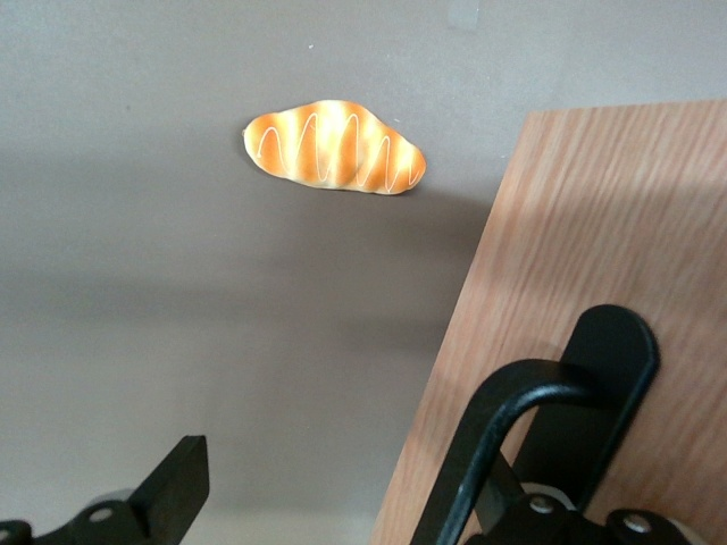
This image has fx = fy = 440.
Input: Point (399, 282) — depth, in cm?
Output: 38.9 centimeters
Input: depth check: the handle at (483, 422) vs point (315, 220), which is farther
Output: point (315, 220)
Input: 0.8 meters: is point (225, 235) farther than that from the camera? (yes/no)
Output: no
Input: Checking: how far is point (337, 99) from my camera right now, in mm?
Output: 331 millimeters
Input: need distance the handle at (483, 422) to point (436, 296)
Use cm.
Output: 28.2 centimeters
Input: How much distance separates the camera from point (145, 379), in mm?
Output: 373 millimeters
